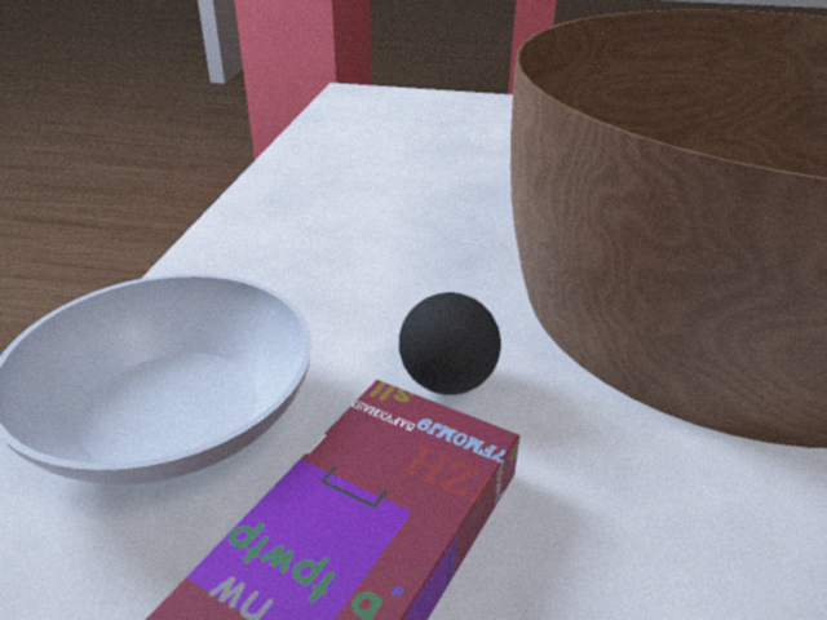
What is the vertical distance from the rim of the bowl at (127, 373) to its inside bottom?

1.0 inches

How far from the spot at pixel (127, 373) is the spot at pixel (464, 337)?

5.6 inches

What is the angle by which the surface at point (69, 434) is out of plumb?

54 deg

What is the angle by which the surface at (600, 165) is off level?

89 deg

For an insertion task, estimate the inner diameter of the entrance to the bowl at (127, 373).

4.3 inches

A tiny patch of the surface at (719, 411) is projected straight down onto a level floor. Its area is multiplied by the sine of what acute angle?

17 deg

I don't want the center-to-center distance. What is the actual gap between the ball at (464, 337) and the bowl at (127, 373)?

1.4 inches

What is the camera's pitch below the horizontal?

35 deg

